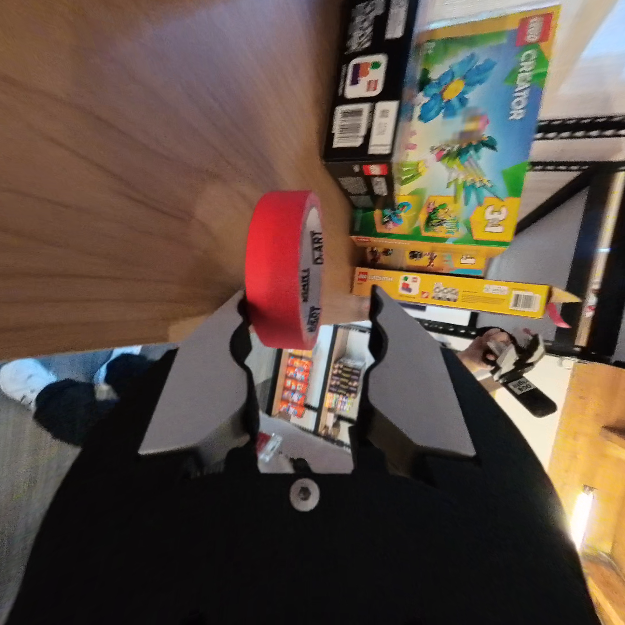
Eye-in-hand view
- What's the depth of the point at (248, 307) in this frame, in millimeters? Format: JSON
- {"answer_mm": 121}
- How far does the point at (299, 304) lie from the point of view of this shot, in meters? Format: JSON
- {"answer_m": 0.114}
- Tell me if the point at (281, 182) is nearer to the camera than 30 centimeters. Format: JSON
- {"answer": true}
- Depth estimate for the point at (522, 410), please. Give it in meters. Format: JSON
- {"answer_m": 2.708}
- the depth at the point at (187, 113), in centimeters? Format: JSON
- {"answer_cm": 9.9}
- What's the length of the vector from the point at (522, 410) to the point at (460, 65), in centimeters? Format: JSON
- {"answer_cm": 338.1}
